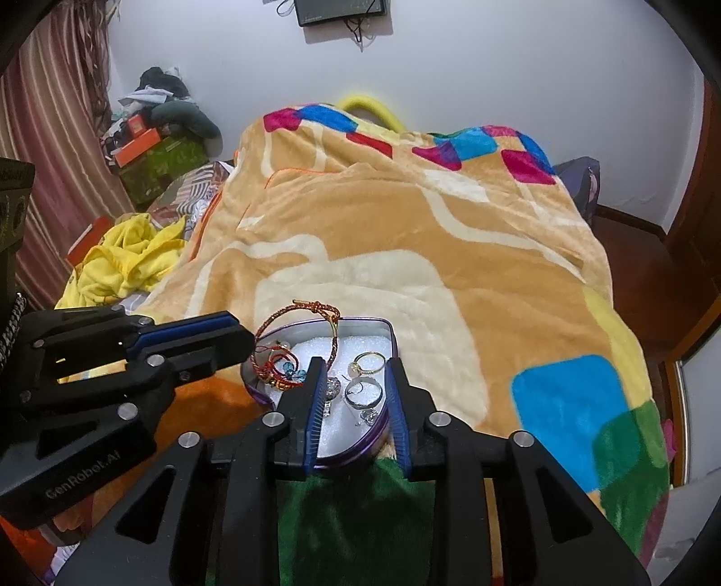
How much deeper does point column 267, row 112 sit in the image than point column 277, row 419 (metres)? Roughly is fine. Just the number. 1.16
Tell me how far into the scene point column 309, row 524 sits, measured from the camera. In metres, please. Roughly is fine. Just the number. 0.12
Tell me the distance between the camera and point column 152, row 411. In metres, please. Roughly is fine. Just the number. 0.06
Has point column 242, row 333 got more than 0.2 meters of space between it and the camera? (yes/no) No
What's the distance from my viewpoint to point column 223, row 236 (metres)? Roughly is fine. Just the number. 0.46
Find the depth of point column 445, row 70. In metres, please. Roughly is fine. Just the number. 0.89
